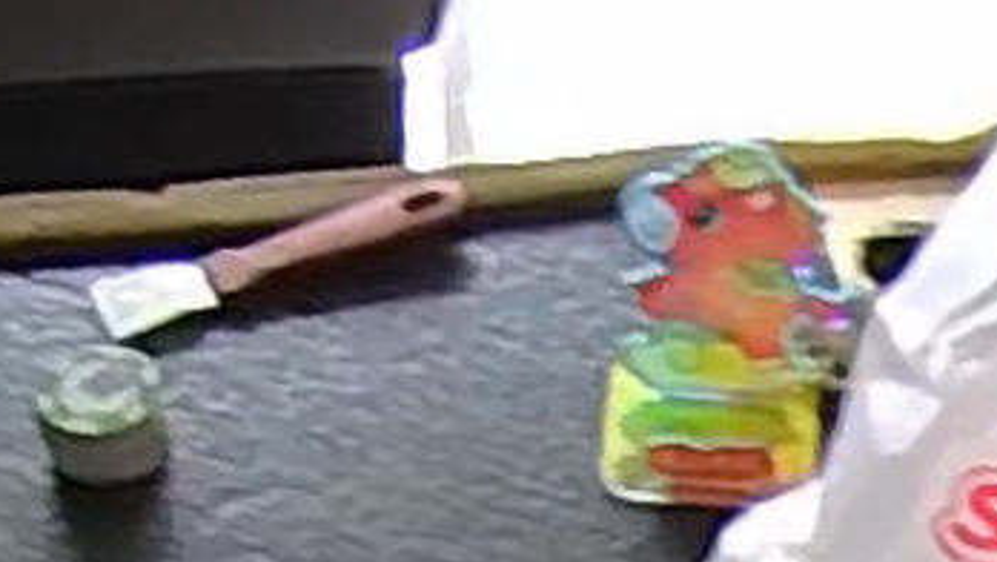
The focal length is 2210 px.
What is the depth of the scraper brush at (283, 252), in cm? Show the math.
Edge pixels: (95, 318), (464, 196)
True span across the line of sight ~ 16.2 cm
Span in the image = sqrt((464 - 95)**2 + (318 - 196)**2) = 389 px
Distance = focal length * true span / span in the image = 2210 * 16.2 / 389 = 92.0 cm
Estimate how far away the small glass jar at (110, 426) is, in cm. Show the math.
Edge pixels: (103, 345), (103, 490)
True span across the line of sight ~ 5.5 cm
Span in the image = 490 - 345 = 145 px
Distance = focal length * true span / span in the image = 2210 * 5.5 / 145 = 83.8 cm
